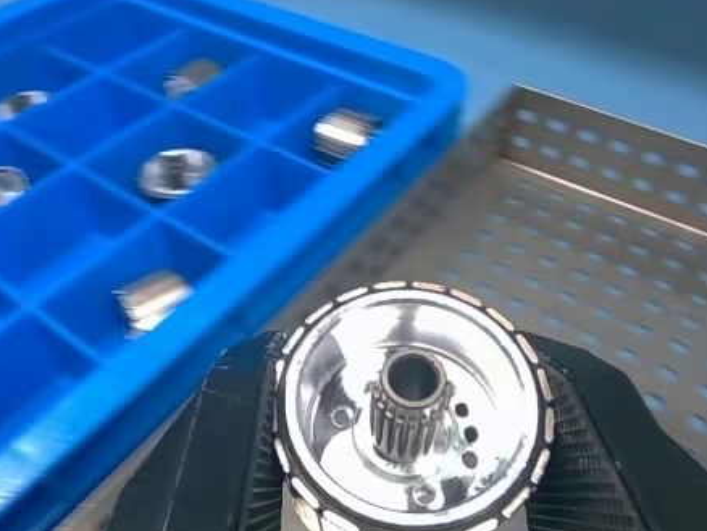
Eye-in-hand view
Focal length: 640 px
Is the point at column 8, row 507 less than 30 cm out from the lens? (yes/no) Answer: yes
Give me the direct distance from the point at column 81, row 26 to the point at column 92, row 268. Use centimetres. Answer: Around 20 cm, point to point.
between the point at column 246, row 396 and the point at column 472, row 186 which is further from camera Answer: Farther: the point at column 472, row 186
